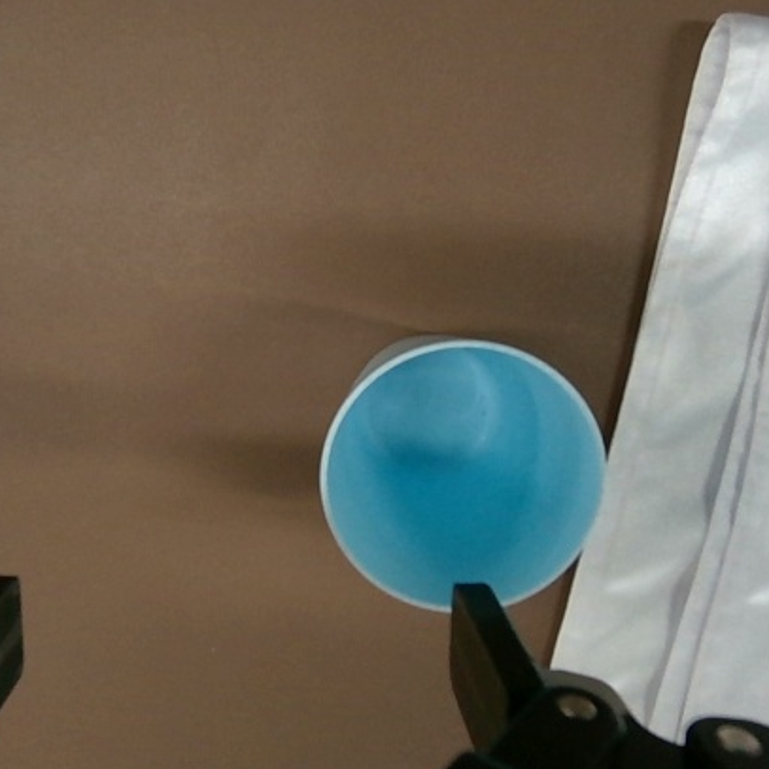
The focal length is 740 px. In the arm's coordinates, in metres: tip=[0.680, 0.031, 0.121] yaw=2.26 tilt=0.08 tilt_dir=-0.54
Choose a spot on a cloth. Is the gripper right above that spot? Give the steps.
Cloth: pixel (728, 586)
Where the gripper would land: (280, 461)
Offset right in the image ≈ 0.171 m
Offset up in the image ≈ -0.049 m
Image right, in the arm's axes = (cos(yaw), sin(yaw)) = (cos(2.26), sin(2.26)) = (-0.636, 0.772)
Image up, in the arm's axes = (-sin(yaw), cos(yaw)) = (-0.772, -0.636)
Move = offset right × image right + offset up × image up = 0.171 × (-0.636, 0.772) + (-0.049) × (-0.772, -0.636) = (-0.071, 0.163) m
Goal = tip + move = (0.680, 0.031) + (-0.071, 0.163) = (0.609, 0.194) m
Distance to move = √((-0.071)² + 0.163²) = 0.178 m
Lined up (within 0.02 m)? 0.178 ≥ 0.02, so no
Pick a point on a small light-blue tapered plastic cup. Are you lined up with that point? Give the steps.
Small light-blue tapered plastic cup: pixel (463, 452)
Where the gripper would land: (280, 461)
Offset right in the image ≈ 0.071 m
Offset up in the image ≈ 0.004 m
Image right, in the arm's axes = (cos(yaw), sin(yaw)) = (cos(2.26), sin(2.26)) = (-0.636, 0.772)
Image up, in the arm's axes = (-sin(yaw), cos(yaw)) = (-0.772, -0.636)
Move = offset right × image right + offset up × image up = 0.071 × (-0.636, 0.772) + 0.004 × (-0.772, -0.636) = (-0.048, 0.052) m
Goal = tip + move = (0.680, 0.031) + (-0.048, 0.052) = (0.632, 0.083) m
Distance to move = √((-0.048)² + 0.052²) = 0.071 m
Lined up (within 0.02 m)? 0.071 ≥ 0.02, so no
